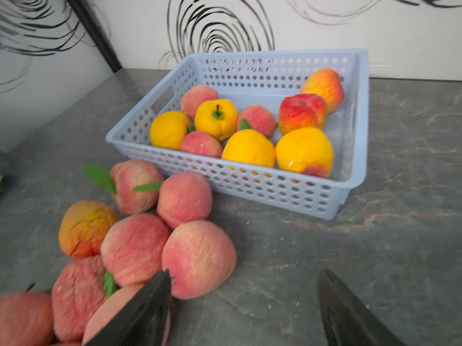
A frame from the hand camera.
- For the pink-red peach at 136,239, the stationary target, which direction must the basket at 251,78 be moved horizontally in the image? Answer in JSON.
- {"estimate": "left"}
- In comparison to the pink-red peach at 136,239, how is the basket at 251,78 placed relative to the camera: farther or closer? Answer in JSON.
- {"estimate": "farther"}
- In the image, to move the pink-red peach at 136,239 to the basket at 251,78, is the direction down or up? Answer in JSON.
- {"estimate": "up"}
